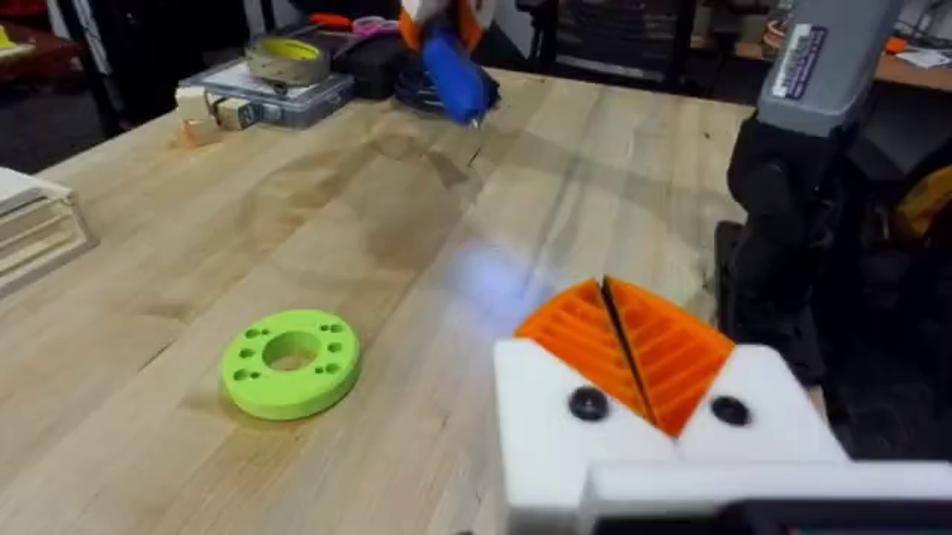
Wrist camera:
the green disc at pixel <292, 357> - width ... 8.7 cm
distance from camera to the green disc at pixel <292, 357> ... 38.2 cm
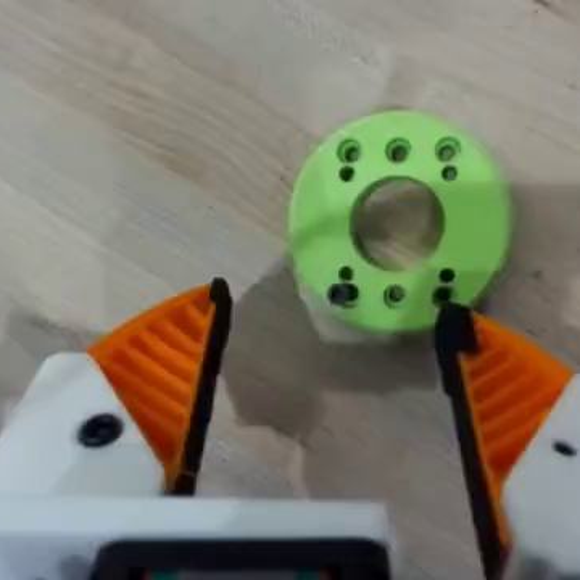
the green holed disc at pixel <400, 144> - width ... 8.7 cm
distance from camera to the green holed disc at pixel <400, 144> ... 23.4 cm
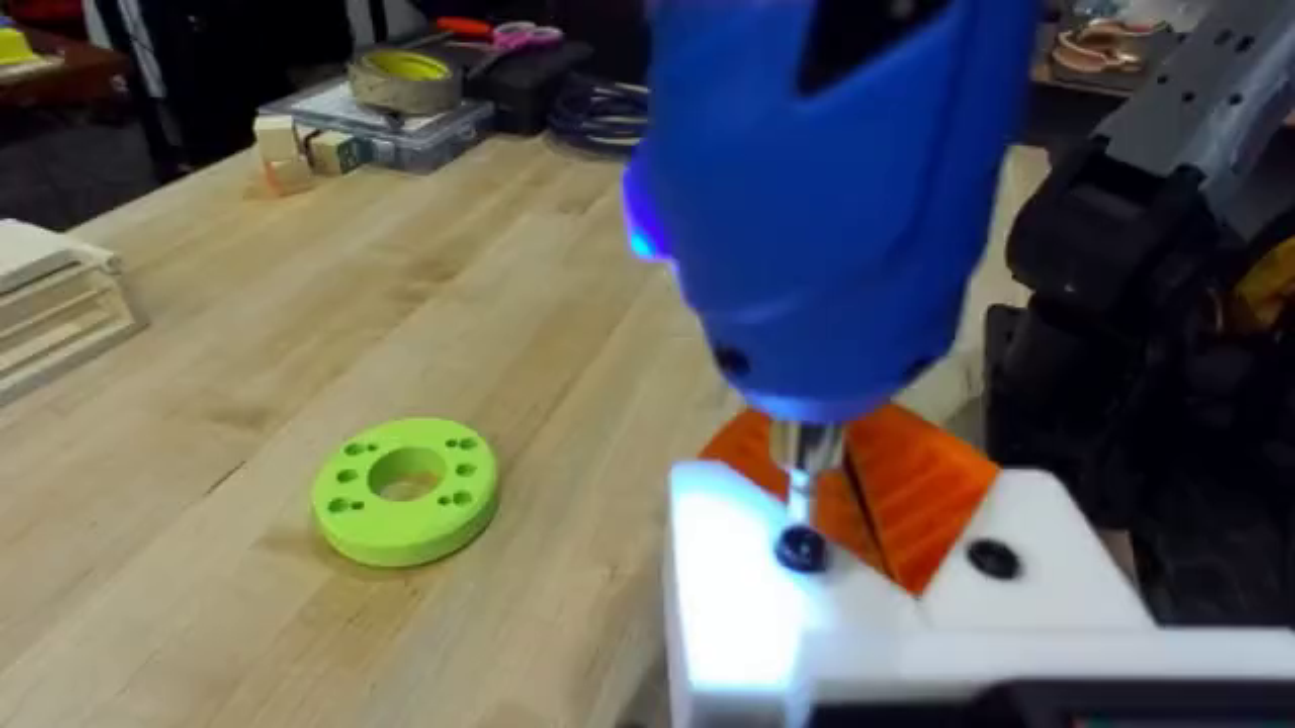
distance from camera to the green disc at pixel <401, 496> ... 37.6 cm
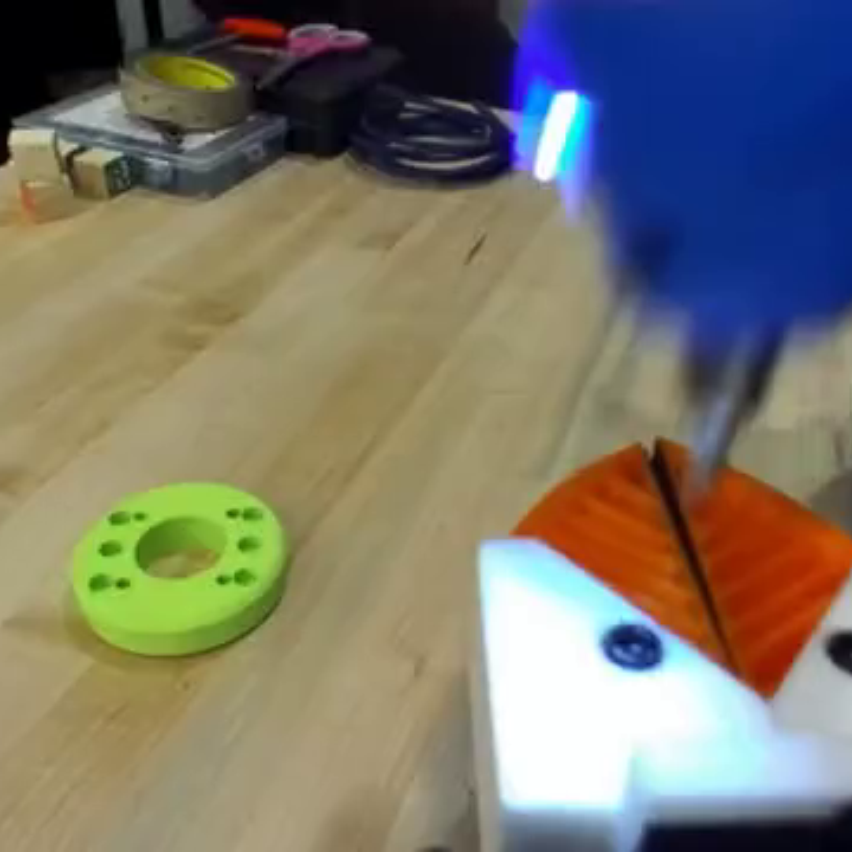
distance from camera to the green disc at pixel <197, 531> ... 38.5 cm
